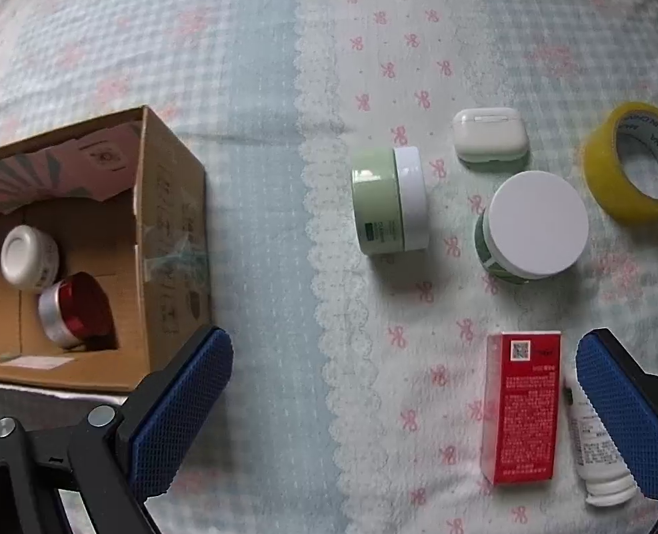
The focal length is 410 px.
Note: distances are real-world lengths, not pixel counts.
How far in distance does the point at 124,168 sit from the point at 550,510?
0.40m

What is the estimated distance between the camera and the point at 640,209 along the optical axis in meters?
0.23

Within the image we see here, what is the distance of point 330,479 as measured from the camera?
0.27 meters

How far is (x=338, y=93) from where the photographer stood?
308 millimetres

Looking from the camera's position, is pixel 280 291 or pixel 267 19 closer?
pixel 280 291

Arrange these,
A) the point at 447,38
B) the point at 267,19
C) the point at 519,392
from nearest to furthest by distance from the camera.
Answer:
the point at 519,392 < the point at 447,38 < the point at 267,19

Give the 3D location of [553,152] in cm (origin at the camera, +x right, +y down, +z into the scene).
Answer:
(17.4, -8.8, 27.8)

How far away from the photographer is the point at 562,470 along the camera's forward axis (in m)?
0.24

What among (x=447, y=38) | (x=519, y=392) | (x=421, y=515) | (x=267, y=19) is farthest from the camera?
(x=267, y=19)

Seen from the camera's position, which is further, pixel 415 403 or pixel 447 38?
pixel 447 38

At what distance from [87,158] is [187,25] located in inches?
7.21

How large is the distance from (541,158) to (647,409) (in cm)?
26.7

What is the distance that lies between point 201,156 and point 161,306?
0.490ft

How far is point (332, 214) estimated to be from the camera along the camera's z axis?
0.30 metres

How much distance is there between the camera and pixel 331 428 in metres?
0.27

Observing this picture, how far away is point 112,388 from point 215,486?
0.13 meters

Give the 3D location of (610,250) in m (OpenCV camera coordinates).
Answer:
(0.213, -0.007, 0.261)

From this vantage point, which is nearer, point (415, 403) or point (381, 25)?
point (415, 403)

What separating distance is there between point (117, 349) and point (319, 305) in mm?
172

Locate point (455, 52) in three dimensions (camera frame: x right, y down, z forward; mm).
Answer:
(103, -182, 301)

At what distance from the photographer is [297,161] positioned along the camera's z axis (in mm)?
307

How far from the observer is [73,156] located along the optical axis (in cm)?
25.1

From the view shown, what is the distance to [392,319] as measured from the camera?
0.28 meters
